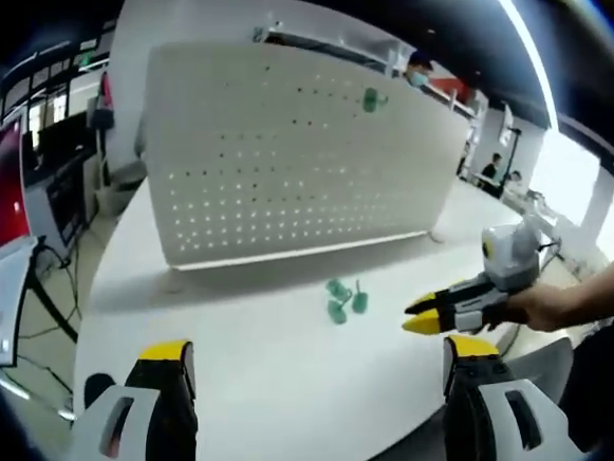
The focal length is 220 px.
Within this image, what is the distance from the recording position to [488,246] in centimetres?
18.7

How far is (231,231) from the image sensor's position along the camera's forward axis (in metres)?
0.36

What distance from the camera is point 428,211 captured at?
0.57 m

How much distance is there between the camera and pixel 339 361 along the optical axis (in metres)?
0.27

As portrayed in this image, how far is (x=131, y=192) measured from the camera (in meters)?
1.60

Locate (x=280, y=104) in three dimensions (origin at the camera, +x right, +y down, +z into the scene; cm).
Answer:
(-3.9, -17.8, 28.1)

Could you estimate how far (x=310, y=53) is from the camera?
9.79 inches

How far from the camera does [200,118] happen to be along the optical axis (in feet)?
0.82

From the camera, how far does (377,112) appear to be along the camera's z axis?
13.52 inches

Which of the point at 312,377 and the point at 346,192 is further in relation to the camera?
the point at 346,192

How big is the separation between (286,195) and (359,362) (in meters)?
0.28

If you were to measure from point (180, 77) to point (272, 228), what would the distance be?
0.954ft

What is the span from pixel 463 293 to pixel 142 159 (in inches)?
89.00

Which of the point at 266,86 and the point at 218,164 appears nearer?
the point at 266,86

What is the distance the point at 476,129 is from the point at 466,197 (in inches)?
142.64

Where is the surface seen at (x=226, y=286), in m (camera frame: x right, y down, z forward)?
(-0.137, 0.093, 0.356)

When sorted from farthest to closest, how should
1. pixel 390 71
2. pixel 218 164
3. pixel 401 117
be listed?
1. pixel 390 71
2. pixel 401 117
3. pixel 218 164

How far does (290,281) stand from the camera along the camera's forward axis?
389 mm

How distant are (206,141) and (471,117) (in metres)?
4.80

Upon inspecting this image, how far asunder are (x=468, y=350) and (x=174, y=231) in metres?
0.38

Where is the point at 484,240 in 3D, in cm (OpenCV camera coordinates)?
(20.3, 1.0, 19.9)

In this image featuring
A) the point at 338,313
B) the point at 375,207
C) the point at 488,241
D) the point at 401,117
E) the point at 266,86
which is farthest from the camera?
the point at 375,207
